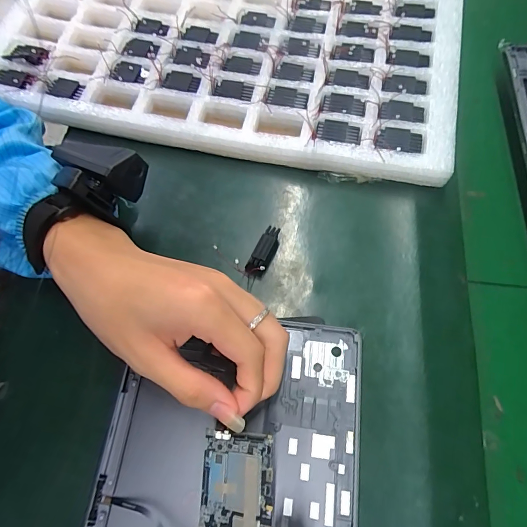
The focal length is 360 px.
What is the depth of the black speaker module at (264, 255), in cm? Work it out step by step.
Edge pixels: (277, 228), (250, 277)
Real size ≈ 4.8 cm
Size in the image = √((277 - 250)² + (277 - 228)²) = 56 px
Distance from the camera = focal length × real size / size in the image = 360 × 4.8 / 56 = 30.9 cm
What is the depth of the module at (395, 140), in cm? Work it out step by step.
Edge pixels: (375, 137), (422, 144)
Real size ≈ 4.2 cm
Size in the image = √((422 - 375)² + (144 - 137)²) = 48 px
Distance from the camera = focal length × real size / size in the image = 360 × 4.2 / 48 = 31.5 cm
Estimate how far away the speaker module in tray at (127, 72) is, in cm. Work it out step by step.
Edge pixels: (113, 69), (147, 77)
Real size ≈ 3.6 cm
Size in the image = √((147 - 113)² + (77 - 69)²) = 35 px
Distance from the camera = focal length × real size / size in the image = 360 × 3.6 / 35 = 37.0 cm
